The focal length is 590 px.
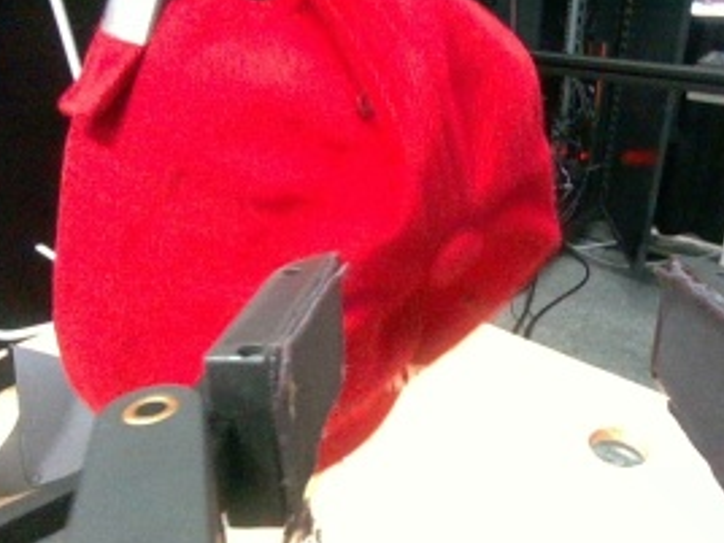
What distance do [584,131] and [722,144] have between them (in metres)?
0.464

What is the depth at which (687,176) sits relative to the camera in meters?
1.977

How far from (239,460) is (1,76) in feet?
4.198

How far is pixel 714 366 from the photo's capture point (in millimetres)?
76

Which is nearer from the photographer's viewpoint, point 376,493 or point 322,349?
point 322,349

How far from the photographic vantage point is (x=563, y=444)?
466 millimetres

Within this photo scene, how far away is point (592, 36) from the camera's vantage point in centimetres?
197.9

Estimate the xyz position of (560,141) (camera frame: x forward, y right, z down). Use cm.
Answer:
(200.3, 70.5, -46.0)

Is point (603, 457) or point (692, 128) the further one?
point (692, 128)

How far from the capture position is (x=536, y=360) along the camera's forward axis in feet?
1.863

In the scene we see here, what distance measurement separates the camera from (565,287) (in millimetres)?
1858

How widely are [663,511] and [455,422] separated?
0.177 m

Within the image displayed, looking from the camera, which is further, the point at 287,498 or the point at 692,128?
the point at 692,128

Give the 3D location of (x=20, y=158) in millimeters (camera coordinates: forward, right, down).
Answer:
(1208, -639, -216)

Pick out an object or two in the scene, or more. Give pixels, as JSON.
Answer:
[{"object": "red cap", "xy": [303, 179]}]

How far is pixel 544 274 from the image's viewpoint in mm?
1940

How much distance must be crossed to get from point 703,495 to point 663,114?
1.315 metres

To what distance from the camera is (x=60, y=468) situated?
0.485 meters
